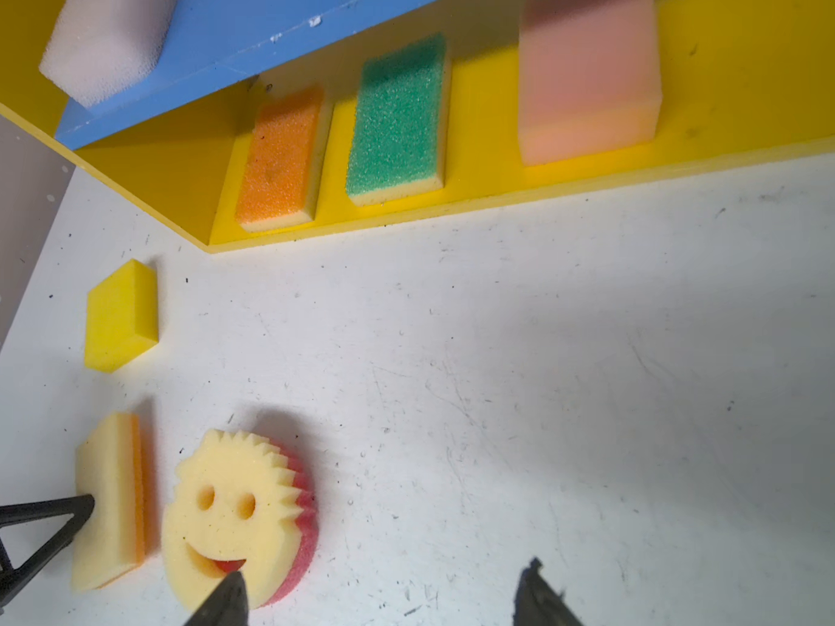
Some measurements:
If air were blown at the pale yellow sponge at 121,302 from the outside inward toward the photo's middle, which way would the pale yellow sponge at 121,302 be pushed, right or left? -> Right.
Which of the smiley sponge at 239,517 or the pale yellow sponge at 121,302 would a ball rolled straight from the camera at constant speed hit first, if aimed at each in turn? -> The smiley sponge.
